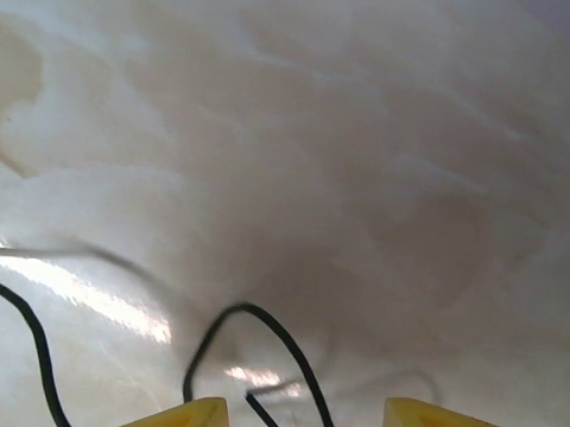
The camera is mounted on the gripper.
**Depth estimate for point (548, 354), please. Give it in cm. Roughly is fine. Leave out the unit.**
10

**What's the z-distance of point (308, 288) from the camera, in cm? Roughly is fine. Leave out the unit.**
10

**Q: distance between point (139, 303) and point (308, 288), in cm? Roughly is fine. Leave out the unit.**
4

**Estimate how far from the lens point (462, 17) is. Give it in cm. Roughly is fine. Leave out the unit.**
9

**Give the depth of point (240, 403) relative to the camera. Give it in cm. Roughly is fine. Leave out the unit.**
11

